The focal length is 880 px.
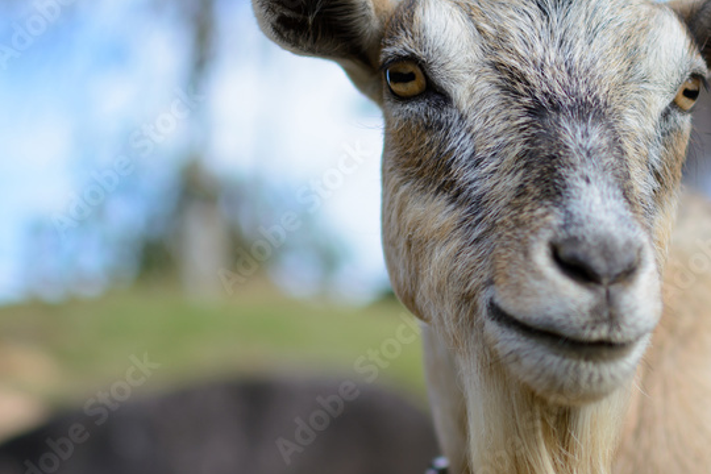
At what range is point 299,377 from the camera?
29.4 ft

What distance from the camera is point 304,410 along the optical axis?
28.4 feet

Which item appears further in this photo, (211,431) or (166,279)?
(166,279)

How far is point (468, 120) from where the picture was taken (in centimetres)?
247

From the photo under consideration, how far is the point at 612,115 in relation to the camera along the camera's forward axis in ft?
7.77

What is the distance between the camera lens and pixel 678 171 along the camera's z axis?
2.67 m

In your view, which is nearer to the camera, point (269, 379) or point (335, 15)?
point (335, 15)

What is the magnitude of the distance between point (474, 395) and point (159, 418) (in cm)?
660

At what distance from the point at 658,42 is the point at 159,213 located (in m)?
24.7

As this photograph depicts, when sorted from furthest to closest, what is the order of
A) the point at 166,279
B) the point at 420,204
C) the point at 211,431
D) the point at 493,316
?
the point at 166,279 > the point at 211,431 > the point at 420,204 > the point at 493,316

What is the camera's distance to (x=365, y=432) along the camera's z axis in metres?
8.57

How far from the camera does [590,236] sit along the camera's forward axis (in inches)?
78.2

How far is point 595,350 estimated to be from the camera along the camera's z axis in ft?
6.67

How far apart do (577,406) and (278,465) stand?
20.9 ft

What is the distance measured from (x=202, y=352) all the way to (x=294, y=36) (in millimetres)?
10471

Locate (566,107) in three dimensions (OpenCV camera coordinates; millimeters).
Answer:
(575, -353, 2346)

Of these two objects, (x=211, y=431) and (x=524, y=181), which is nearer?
(x=524, y=181)

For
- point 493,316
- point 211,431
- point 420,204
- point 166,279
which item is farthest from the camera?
point 166,279

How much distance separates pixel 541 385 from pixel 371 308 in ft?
46.9

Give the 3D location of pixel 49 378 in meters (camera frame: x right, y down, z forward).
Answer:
(-4.46, 2.07, 13.27)

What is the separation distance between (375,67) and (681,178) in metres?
1.10

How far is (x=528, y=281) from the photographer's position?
6.73 ft

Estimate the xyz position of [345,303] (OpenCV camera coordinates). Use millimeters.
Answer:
(-165, 1222, 16277)
